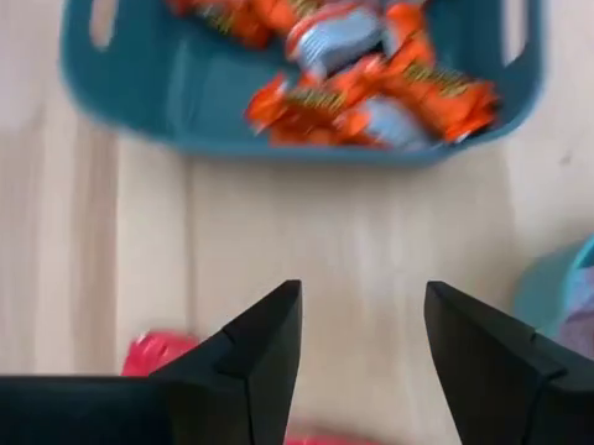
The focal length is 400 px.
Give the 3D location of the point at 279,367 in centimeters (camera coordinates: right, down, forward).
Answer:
(-0.3, 2.8, 7.6)

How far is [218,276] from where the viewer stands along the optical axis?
0.234 meters

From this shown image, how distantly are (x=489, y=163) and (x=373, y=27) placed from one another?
104 mm

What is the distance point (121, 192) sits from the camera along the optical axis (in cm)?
24.8

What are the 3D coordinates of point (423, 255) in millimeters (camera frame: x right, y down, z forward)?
(73, 19, 224)

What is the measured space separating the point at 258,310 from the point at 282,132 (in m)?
0.144

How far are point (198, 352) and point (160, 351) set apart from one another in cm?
16.8

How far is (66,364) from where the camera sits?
23.4 cm

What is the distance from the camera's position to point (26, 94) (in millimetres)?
266

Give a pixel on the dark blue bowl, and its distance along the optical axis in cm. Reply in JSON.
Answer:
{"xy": [303, 87], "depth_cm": 20.8}

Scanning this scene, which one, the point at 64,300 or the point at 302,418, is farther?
the point at 64,300

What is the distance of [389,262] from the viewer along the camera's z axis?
226mm

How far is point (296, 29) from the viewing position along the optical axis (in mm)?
217

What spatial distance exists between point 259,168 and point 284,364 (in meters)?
0.175

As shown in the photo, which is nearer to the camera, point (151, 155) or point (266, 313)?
point (266, 313)

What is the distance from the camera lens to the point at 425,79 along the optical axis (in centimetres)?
19.0

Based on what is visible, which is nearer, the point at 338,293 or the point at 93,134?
the point at 338,293

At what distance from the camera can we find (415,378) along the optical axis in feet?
0.700
